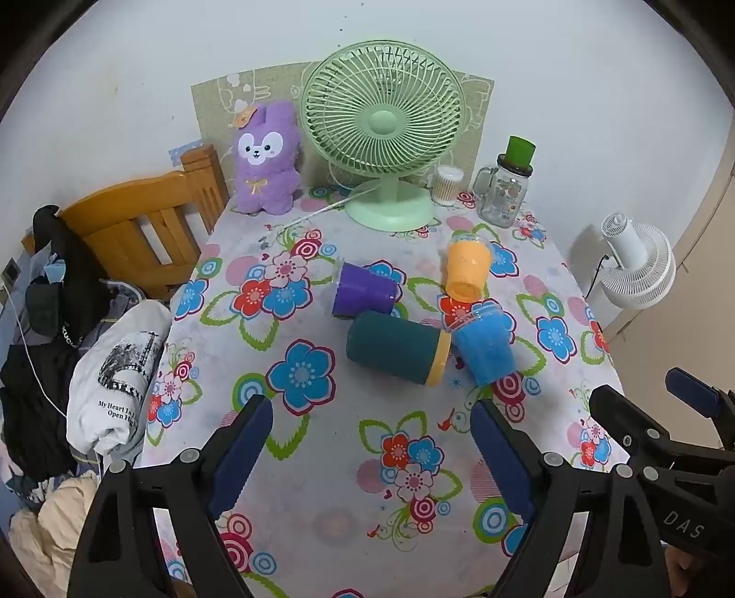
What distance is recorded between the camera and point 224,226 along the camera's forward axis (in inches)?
19.36

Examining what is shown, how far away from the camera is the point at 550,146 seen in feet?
1.578

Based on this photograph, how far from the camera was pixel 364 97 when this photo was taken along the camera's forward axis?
0.864 feet

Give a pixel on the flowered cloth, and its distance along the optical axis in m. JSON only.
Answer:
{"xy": [322, 460], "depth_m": 0.275}

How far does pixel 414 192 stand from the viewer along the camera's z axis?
53.1 cm

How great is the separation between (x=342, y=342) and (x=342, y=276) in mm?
86

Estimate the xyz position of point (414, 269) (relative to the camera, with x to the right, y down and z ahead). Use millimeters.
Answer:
(70, -80, 435)

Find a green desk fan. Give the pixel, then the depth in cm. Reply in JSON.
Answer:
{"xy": [384, 124], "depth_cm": 28.9}

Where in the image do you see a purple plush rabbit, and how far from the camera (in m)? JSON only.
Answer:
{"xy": [267, 159], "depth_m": 0.425}

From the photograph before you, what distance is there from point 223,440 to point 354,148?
1.212ft

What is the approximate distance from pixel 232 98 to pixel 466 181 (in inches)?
21.59

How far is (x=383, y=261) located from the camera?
1.455ft

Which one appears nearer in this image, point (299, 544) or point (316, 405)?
point (299, 544)

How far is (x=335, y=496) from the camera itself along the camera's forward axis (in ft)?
0.831

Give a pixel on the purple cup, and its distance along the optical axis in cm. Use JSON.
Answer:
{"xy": [365, 291], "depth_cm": 33.5}

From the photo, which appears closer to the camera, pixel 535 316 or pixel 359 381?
pixel 359 381

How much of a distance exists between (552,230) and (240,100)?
0.881 m

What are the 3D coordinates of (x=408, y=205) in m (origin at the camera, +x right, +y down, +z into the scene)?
(0.073, -0.217, 0.499)

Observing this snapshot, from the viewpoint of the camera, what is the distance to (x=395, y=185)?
0.480 m

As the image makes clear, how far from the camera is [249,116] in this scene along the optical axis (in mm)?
388
